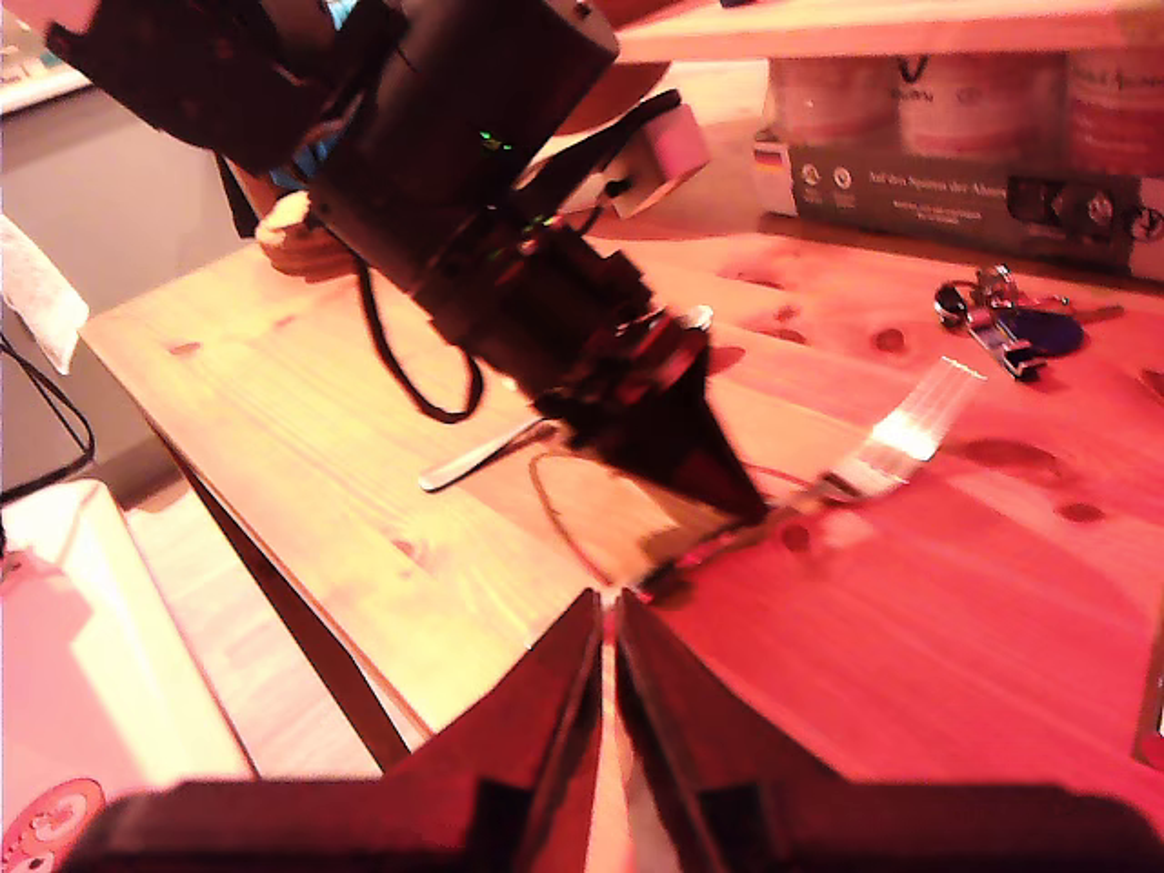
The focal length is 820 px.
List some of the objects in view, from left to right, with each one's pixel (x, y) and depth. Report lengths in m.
metal spoon: [441, 477]; 0.439 m
white jar: [812, 100]; 0.542 m
white jar: [957, 106]; 0.466 m
bunch of keys: [1021, 331]; 0.414 m
black cardboard box: [1103, 222]; 0.433 m
white jar: [1115, 97]; 0.398 m

